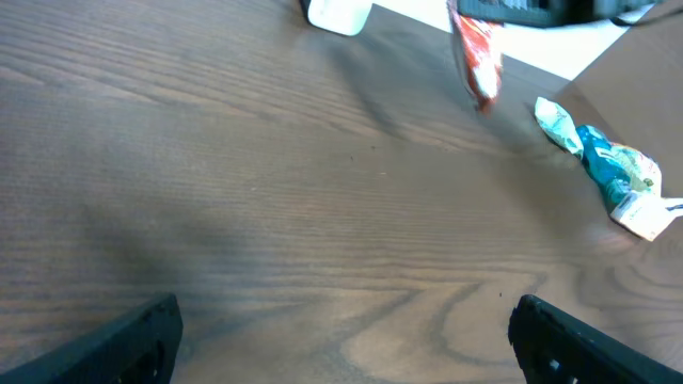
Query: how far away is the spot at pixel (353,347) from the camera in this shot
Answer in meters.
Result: 0.251 m.
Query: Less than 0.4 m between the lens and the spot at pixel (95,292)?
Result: Yes.
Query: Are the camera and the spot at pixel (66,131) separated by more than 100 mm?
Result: Yes.
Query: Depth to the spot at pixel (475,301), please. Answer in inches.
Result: 13.0 in.
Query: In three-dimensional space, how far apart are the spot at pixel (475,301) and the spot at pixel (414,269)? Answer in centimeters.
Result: 7.1 cm.
